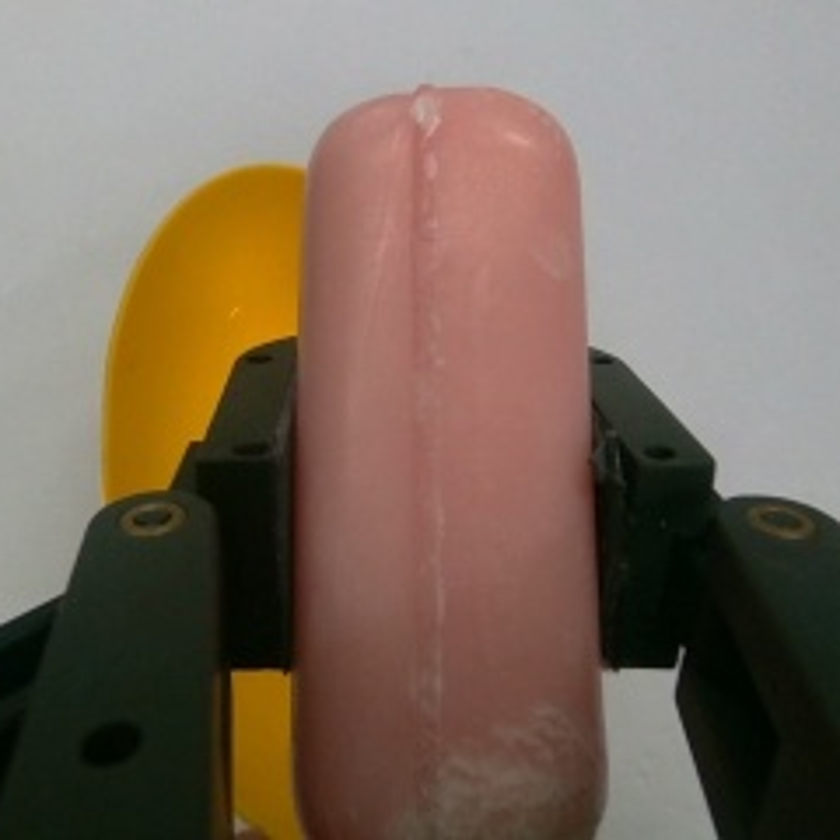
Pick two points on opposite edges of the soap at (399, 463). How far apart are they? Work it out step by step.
Physical span ≈ 3.3 cm
Opposite edges: (295, 463), (586, 463)
Span in the image = 586 − 295 = 291 px
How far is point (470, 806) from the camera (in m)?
0.073
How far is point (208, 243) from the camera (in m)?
0.155
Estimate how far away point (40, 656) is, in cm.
7.4
